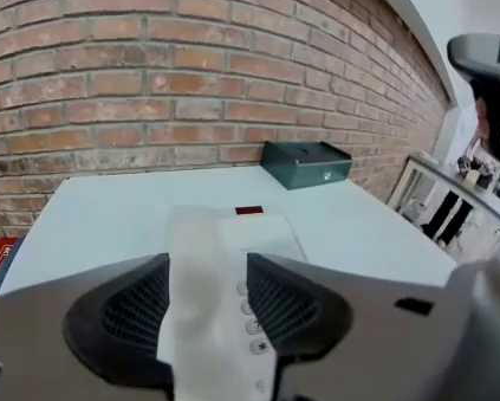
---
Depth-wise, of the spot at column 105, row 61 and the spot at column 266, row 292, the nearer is the spot at column 266, row 292.
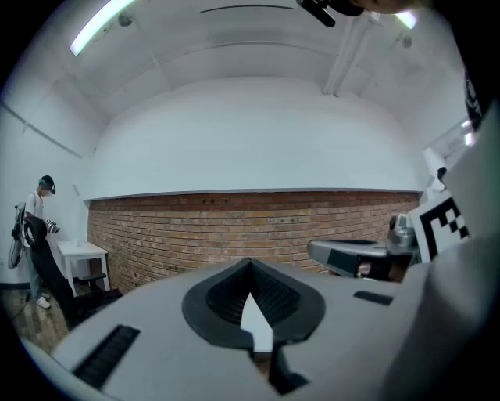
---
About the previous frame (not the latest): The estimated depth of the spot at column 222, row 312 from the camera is 166 mm.
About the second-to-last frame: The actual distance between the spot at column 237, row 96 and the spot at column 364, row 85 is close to 561 mm.
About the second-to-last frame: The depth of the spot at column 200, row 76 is 324 mm.
